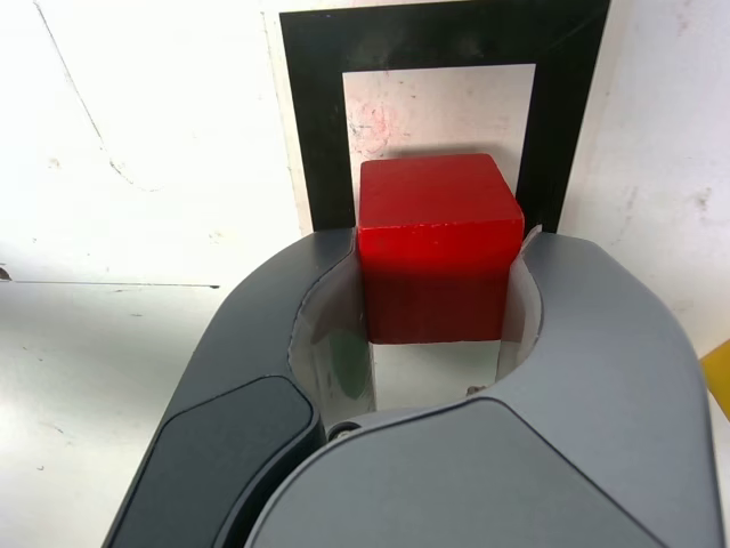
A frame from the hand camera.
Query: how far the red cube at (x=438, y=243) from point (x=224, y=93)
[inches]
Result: About 3.9 inches, straight-line.
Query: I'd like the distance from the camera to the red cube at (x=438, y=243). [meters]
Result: It's 0.107 meters away.
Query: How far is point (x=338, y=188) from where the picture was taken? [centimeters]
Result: Looks like 17.2 centimeters.
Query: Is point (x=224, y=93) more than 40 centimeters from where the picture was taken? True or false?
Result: False
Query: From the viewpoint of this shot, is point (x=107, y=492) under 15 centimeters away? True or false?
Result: False
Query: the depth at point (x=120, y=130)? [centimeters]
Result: 16.6 centimeters from the camera.
